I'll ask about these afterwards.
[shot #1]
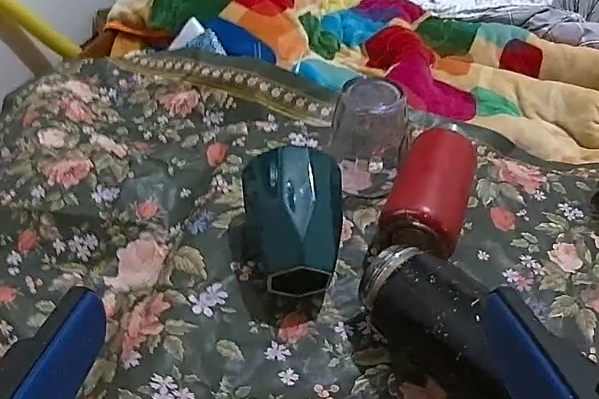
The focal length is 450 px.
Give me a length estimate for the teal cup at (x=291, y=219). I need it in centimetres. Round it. Approx. 10 cm.
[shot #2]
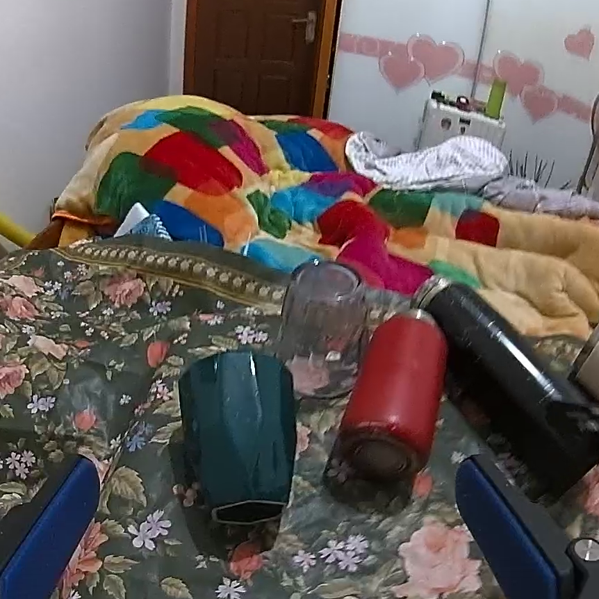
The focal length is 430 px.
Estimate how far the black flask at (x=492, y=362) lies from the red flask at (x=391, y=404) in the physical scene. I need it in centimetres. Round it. Approx. 10 cm.
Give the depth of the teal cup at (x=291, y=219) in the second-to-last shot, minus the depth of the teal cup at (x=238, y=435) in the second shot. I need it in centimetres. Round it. 6 cm.
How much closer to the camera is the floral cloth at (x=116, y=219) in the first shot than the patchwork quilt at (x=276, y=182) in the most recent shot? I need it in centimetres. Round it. 48 cm.
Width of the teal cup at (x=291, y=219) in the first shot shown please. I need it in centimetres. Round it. Approx. 7 cm.
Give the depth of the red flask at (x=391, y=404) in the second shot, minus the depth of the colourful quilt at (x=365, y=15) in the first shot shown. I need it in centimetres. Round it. -63 cm.
